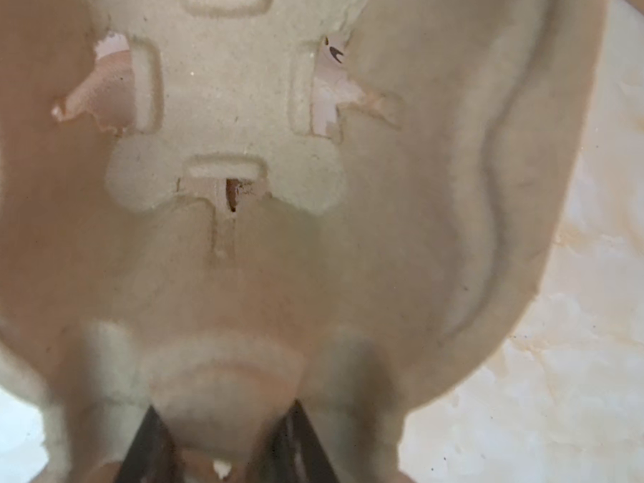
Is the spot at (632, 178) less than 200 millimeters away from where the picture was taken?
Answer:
No
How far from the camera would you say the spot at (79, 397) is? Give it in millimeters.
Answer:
Approximately 90 millimeters.
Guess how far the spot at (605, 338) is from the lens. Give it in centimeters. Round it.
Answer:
The depth is 31 centimeters.
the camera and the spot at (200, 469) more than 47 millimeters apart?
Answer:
Yes
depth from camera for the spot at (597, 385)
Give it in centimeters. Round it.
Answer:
The spot at (597, 385) sits about 31 centimeters away.
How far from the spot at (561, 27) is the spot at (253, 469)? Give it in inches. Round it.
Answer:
Close to 3 inches.
